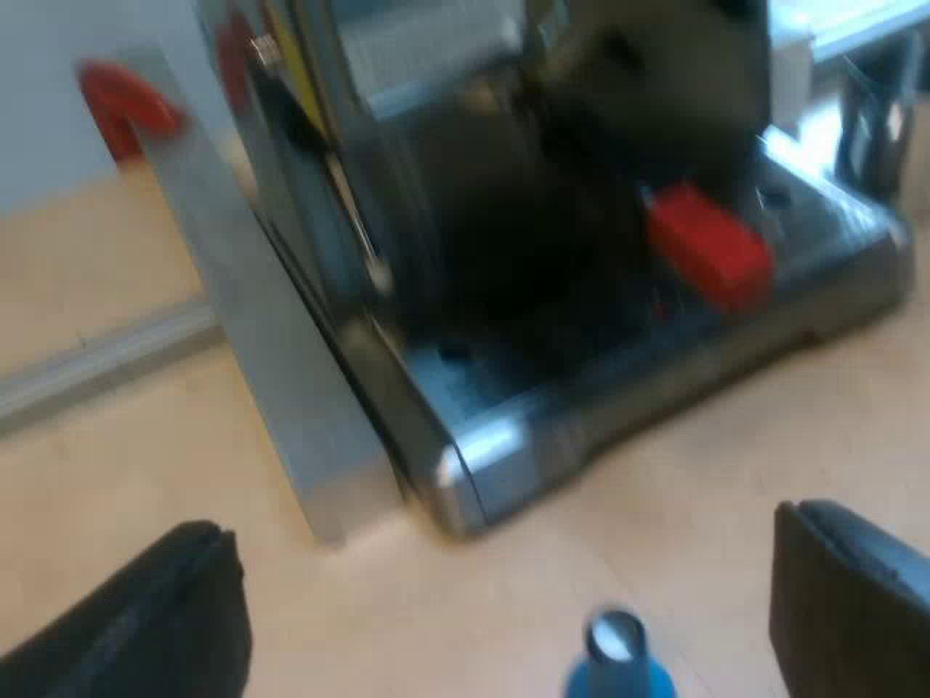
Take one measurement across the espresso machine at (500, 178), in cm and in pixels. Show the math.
Actual size ~ 32.5 cm
Edge pixels: (299, 289), (766, 33)
Apparent size = sqrt((766 - 299)**2 + (289 - 33)**2) = 533 px
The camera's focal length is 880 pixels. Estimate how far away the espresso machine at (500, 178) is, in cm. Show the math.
Depth = focal length * actual size / apparent size = 880 * 32.5 / 533 = 53.7 cm
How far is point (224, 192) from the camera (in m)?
0.650
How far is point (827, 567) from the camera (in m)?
0.100
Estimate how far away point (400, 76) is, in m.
0.318
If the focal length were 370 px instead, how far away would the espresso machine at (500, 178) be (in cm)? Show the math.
Depth = focal length * actual size / apparent size = 370 * 32.5 / 533 = 22.6 cm
